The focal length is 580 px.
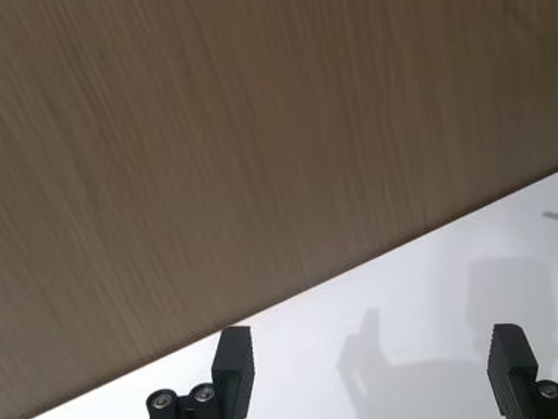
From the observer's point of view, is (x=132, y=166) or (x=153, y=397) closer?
(x=153, y=397)

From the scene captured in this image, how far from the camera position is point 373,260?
433 mm

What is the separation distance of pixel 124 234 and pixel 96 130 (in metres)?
0.067

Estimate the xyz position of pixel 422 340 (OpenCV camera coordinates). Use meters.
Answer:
(0.087, 0.080, 0.343)

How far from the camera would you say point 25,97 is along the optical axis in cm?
32.5

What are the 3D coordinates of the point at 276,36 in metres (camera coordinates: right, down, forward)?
(-0.001, -0.105, 0.357)

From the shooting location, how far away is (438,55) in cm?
39.8

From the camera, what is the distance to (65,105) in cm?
33.3

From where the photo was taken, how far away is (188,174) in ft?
1.214

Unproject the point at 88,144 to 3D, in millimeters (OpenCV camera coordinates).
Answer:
(-107, -36, 344)

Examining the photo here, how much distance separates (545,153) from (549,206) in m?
0.062

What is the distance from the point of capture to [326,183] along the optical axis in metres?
0.405

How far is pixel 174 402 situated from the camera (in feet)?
0.521

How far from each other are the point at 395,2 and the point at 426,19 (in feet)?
0.089

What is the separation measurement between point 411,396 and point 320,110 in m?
0.189

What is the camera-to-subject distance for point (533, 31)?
1.365ft

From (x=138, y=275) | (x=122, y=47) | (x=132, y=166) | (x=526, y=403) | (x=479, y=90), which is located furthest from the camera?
(x=479, y=90)

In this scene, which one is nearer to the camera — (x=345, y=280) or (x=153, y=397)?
(x=153, y=397)

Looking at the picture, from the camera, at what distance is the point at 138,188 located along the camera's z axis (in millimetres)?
362

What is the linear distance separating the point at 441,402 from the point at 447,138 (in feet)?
0.676

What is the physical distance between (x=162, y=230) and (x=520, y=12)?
0.296m

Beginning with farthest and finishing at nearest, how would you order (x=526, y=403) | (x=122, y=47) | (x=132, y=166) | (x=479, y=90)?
1. (x=479, y=90)
2. (x=132, y=166)
3. (x=122, y=47)
4. (x=526, y=403)

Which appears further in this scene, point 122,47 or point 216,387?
point 122,47
